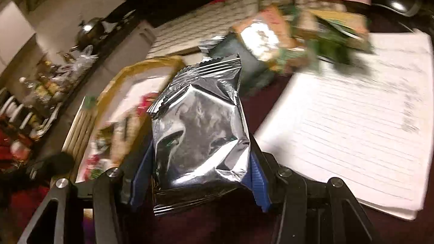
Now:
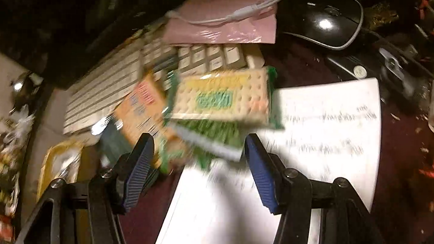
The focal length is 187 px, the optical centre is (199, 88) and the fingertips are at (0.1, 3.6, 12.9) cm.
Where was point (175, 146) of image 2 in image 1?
[295, 52]
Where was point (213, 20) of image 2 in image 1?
out of view
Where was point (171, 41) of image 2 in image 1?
out of view
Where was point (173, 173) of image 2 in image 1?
[287, 75]
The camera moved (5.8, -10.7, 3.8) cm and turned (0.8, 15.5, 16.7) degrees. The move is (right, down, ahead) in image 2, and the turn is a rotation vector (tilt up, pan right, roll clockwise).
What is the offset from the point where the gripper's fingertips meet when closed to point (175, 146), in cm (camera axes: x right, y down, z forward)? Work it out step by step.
Match in image 1: (295, 52)
Lens distortion: too large to triangulate
Depth ≈ 16.0 cm
Right of the camera ≈ -2.1 cm
Down from the camera ≈ 5.2 cm
Offset = (right, down, depth) - fingertips = (-2.1, 5.2, 16.0) - (0.1, 3.6, 12.9) = (-2.2, 1.6, 3.1) cm
Would closing now pinch that exact spot? no
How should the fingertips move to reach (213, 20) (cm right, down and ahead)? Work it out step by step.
Match in image 1: out of view, so can't triangulate
Depth ≈ 17.7 cm
Right of the camera ≈ 1.4 cm
Down from the camera ≈ -6.7 cm
Offset = (right, down, depth) - fingertips = (1.4, -6.7, 17.7) - (0.1, 3.6, 12.9) = (1.3, -10.3, 4.8) cm
Would closing now pinch that exact spot? no
